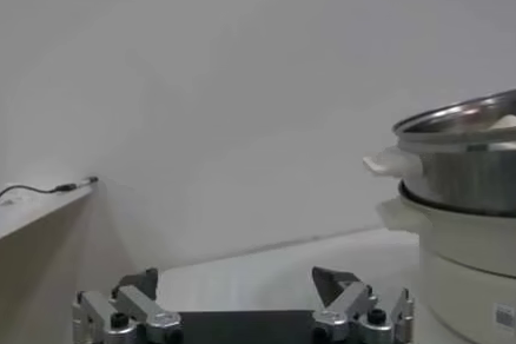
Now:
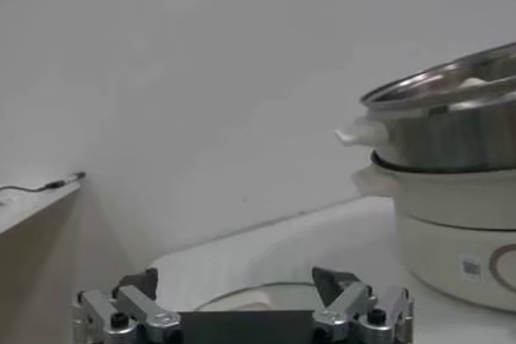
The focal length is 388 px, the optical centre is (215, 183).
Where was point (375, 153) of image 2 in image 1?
[403, 185]
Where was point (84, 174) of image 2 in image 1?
[96, 179]
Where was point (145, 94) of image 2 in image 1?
[165, 104]
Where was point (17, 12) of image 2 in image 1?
[45, 12]
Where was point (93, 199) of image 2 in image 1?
[103, 206]
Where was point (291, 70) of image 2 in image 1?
[316, 91]
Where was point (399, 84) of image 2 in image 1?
[434, 114]
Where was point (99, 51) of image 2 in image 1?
[123, 57]
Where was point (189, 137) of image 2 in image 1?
[206, 150]
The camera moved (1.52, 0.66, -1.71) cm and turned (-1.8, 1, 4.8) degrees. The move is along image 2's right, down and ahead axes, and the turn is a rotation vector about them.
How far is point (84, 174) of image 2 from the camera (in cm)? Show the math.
Match in image 1: (96, 179)
Lens distortion: small
Corrected for the turn = (96, 179) rotated by (1.8, -1, -4.8) degrees = (88, 177)
Shift in x = 88 − 84 = 4 px, too small to triangulate
Depth by eye ≈ 79.6 cm
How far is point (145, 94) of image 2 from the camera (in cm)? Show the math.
Match in image 1: (165, 104)
Lens distortion: small
Corrected for the turn = (165, 104) rotated by (1.8, -1, -4.8) degrees = (151, 96)
Shift in x = 151 − 145 = 6 px, too small to triangulate
Depth by eye ≈ 75.3 cm
